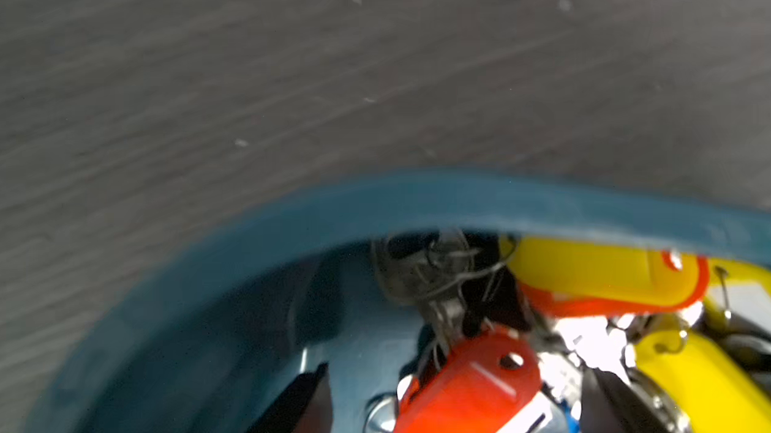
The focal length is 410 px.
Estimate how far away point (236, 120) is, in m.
0.101
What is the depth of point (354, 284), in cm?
10.4
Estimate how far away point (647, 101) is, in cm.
11.0
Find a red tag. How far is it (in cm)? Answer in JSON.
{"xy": [488, 381], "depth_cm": 9.7}
